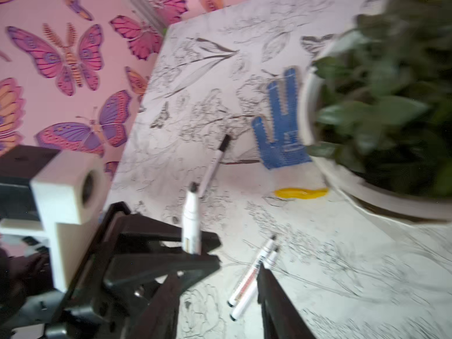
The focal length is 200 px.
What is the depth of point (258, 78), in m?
0.398
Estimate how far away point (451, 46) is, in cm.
10.0
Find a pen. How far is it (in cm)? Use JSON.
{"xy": [251, 292], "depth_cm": 29.5}
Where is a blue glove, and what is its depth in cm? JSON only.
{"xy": [282, 153], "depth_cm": 32.3}
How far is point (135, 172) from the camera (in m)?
0.570
